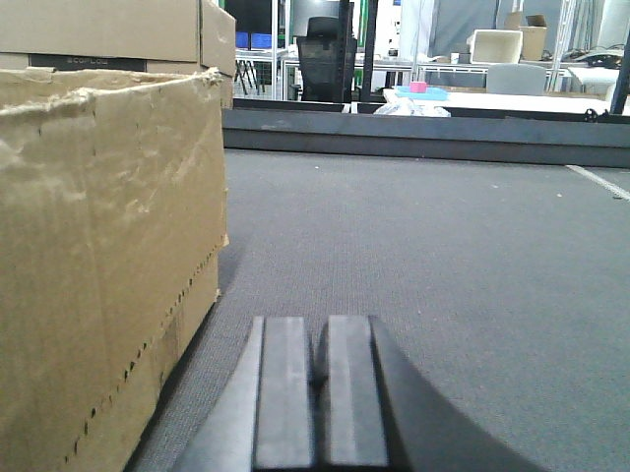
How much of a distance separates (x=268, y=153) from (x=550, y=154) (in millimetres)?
688

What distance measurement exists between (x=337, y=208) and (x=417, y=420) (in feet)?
1.978

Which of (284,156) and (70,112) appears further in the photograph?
(284,156)

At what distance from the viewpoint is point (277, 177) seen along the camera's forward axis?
91.6cm

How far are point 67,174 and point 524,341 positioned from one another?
14.05 inches

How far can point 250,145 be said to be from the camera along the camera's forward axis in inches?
50.68

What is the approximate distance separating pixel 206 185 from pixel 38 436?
10.63 inches

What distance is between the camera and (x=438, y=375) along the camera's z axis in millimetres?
351

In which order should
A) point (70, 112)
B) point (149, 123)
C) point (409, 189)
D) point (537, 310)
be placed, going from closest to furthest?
point (70, 112)
point (149, 123)
point (537, 310)
point (409, 189)

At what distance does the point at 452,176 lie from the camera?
0.961 m

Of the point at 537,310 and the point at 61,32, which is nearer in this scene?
the point at 537,310

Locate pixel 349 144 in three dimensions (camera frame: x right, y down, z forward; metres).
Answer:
(0.088, -0.190, 1.213)

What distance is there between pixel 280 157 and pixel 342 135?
0.547 ft

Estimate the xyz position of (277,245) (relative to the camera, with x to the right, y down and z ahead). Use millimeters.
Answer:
(-44, 30, 574)

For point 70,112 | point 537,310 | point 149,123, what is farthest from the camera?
point 537,310

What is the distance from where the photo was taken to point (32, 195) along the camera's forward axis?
0.527 ft

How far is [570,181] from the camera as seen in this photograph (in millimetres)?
959

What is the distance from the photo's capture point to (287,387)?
86 mm

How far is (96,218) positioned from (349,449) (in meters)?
0.137

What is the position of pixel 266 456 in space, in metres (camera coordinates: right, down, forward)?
(-0.007, 0.034, 0.071)

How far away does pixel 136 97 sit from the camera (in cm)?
22.4

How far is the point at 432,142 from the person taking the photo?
116.7 cm
